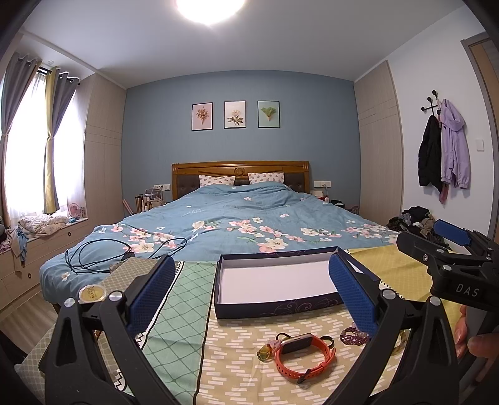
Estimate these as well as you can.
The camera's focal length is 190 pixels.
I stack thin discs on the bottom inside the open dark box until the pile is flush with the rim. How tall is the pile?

About 2.8cm

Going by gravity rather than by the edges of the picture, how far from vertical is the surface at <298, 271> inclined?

About 90 deg

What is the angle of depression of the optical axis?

About 9 deg

